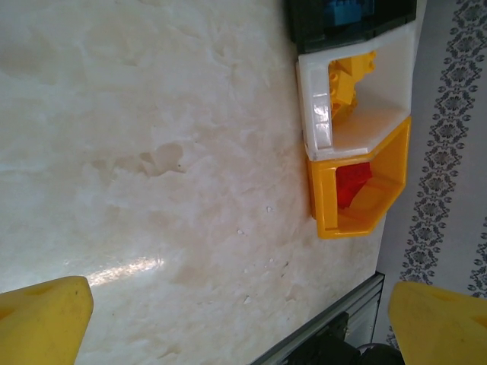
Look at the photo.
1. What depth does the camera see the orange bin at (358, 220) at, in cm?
About 42.2 centimeters.
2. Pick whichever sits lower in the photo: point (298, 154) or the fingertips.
The fingertips.
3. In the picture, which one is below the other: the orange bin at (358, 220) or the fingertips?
The fingertips.
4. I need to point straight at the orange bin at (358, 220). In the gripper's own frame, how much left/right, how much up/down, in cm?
Right 16.6 centimeters, down 15.8 centimeters.
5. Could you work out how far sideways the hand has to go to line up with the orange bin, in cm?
Right 16.6 centimeters.
